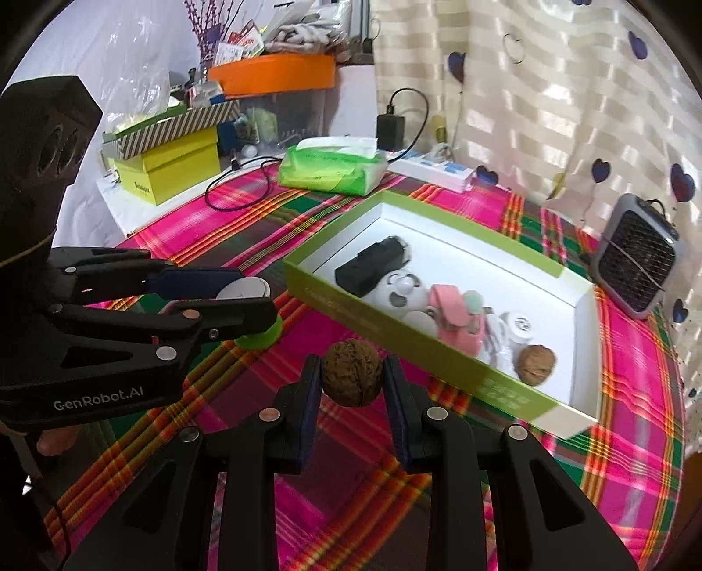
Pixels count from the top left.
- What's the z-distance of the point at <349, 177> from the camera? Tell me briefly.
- It's 31.3 cm away.
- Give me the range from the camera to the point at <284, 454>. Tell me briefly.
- The camera is 6.6 cm from the point at <284, 454>.
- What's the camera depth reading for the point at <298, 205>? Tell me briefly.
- Around 31.7 cm.
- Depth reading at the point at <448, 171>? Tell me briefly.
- Around 36.9 cm.
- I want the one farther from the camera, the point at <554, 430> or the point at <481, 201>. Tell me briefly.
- The more distant is the point at <481, 201>.
